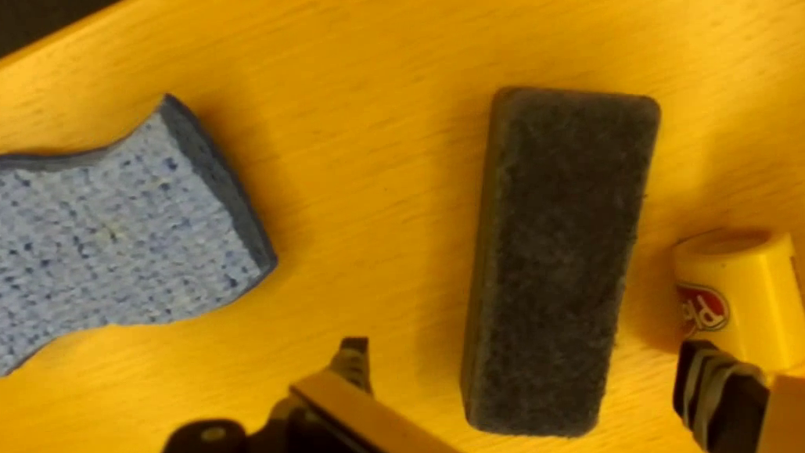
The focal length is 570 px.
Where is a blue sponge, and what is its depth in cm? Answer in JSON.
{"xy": [84, 243], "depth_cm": 19.4}
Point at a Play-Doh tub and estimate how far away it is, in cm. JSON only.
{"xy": [738, 295], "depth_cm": 19.8}
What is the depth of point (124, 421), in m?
0.244
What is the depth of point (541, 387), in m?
0.212
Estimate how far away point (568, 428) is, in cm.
21.9
